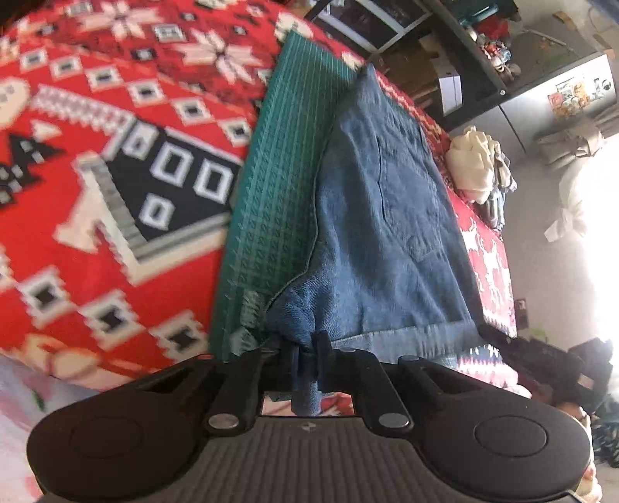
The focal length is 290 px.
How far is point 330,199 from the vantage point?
9.51 inches

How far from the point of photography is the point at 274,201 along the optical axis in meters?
0.22

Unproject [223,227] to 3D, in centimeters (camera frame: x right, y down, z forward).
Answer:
(-5.9, -2.9, 18.9)

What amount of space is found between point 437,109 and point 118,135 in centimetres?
162.9

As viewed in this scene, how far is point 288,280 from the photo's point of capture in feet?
0.68

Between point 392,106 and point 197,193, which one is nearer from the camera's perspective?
point 197,193

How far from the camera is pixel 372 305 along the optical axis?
0.770 ft

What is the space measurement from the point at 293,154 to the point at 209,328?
6.56 inches

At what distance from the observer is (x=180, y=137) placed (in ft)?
0.60

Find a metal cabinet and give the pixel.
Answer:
(557,101)

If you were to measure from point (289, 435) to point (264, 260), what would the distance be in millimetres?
152

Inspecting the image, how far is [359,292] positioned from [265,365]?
0.14 m

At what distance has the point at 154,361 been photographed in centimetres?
14.0

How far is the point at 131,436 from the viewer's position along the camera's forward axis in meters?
0.05

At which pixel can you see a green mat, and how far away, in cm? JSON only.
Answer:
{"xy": [286, 186], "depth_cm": 23.0}

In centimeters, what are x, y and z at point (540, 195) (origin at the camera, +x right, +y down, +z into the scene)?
(137.3, -44.1, 126.5)

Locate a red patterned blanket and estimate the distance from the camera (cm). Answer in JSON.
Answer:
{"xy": [116, 155], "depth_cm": 15.0}

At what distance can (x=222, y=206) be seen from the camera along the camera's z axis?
0.632ft

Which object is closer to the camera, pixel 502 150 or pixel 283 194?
pixel 283 194

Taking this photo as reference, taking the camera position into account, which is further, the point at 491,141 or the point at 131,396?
the point at 491,141
